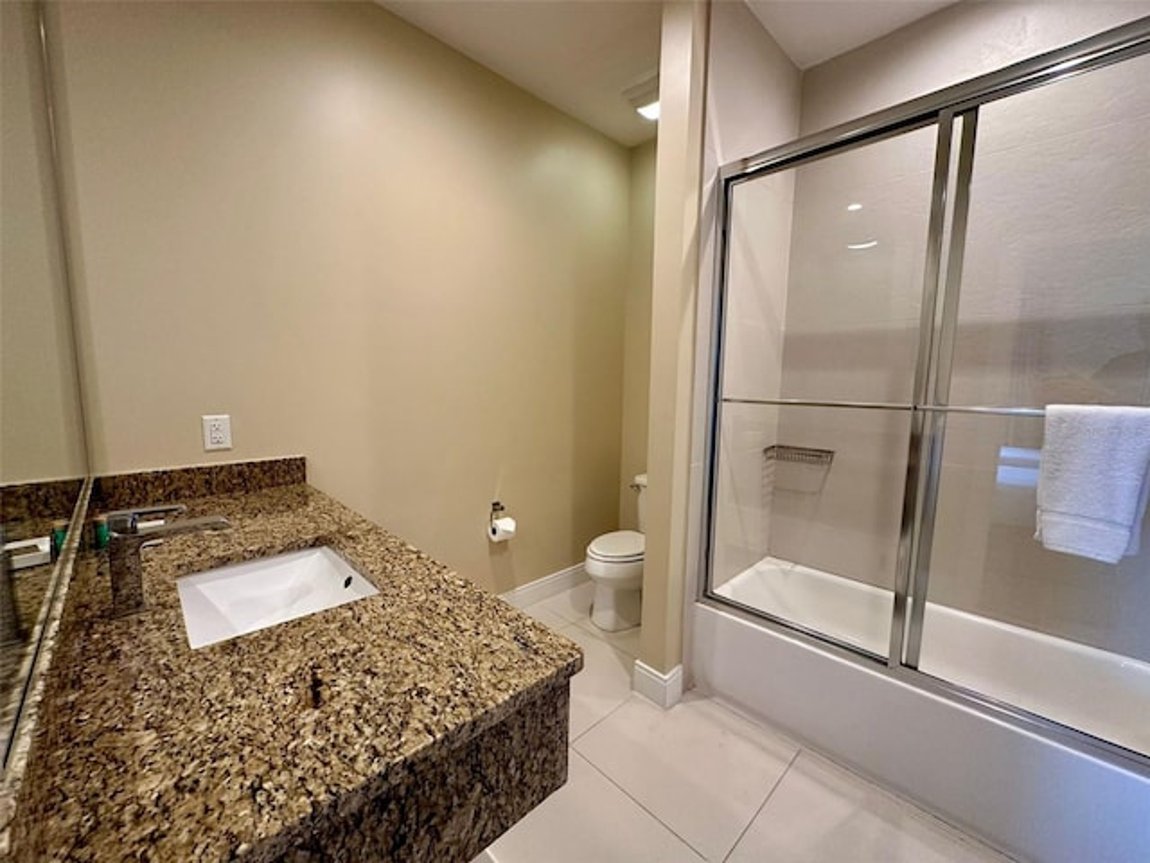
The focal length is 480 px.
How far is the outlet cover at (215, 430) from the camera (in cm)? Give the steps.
Edge pixels: (217, 414), (217, 451)
True span ~ 11.6 cm
Apparent span = 451 - 414 = 37 px
Depth = focal length * true span / apparent span = 480 * 11.6 / 37 = 150.5 cm
